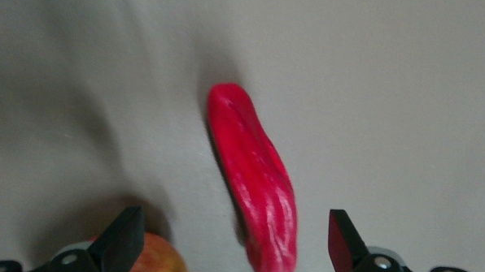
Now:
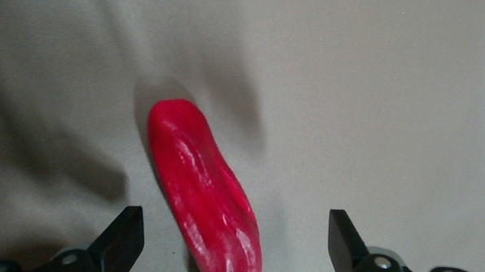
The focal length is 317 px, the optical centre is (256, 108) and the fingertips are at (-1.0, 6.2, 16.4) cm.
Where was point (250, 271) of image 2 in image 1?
[287, 224]
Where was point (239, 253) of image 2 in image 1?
[278, 207]
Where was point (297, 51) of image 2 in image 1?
[324, 48]
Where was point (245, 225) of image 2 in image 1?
[282, 184]
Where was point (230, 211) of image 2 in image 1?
[271, 172]
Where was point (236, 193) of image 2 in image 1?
[275, 159]
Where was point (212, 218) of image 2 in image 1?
[257, 177]
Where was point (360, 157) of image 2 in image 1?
[387, 143]
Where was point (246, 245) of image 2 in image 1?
[283, 201]
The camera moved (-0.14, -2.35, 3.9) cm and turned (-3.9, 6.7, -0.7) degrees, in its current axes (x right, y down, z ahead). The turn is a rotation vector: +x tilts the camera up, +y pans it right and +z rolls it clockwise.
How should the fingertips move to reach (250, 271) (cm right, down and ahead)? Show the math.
In image 1: (287, 224)
Lens distortion: small
Without the rotation = (287, 224) rotated by (3.9, -6.7, 0.7) degrees = (248, 200)
Shift in y = 200 - 271 = -71 px
Pixels from centre = 200 - 108 = 92 px
Depth = (focal length * move down - pixels from centre * move ahead) / shift = (317 * (-2.35) - 92 * 3.9) / (-71) = (-744.95 - 358.8) / (-71) = -1103.75 / (-71) = 15.5 cm
Right of the camera = (x - centre x) * depth / focal length = (250 - 256) * 15.5 / 317 = -0.3 cm
Down from the camera = (y - centre y) * depth / focal length = (271 - 108) * 15.5 / 317 = 8.0 cm
From the fingertips = (right, down, depth) - fingertips = (-0.3, 8.0, 15.5) - (-1.0, 6.2, 16.4) = (0.7, 1.8, -0.9) cm
Between the fingers? maybe
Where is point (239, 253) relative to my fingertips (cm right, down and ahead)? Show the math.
In image 1: (278, 207)
Lens distortion: small
Without the rotation = (278, 207) rotated by (3.9, -6.7, 0.7) degrees = (240, 184)
Shift in y = 184 - 253 = -69 px
Pixels from centre = 184 - 108 = 76 px
Depth = (focal length * move down - pixels from centre * move ahead) / shift = (317 * (-2.35) - 76 * 3.9) / (-69) = (-744.95 - 296.4) / (-69) = -1041.35 / (-69) = 15.1 cm
Right of the camera = (x - centre x) * depth / focal length = (239 - 256) * 15.1 / 317 = -0.8 cm
Down from the camera = (y - centre y) * depth / focal length = (253 - 108) * 15.1 / 317 = 6.9 cm
From the fingertips = (right, down, depth) - fingertips = (-0.8, 6.9, 15.1) - (-1.0, 6.2, 16.4) = (0.2, 0.7, -1.3) cm
Between the fingers? yes
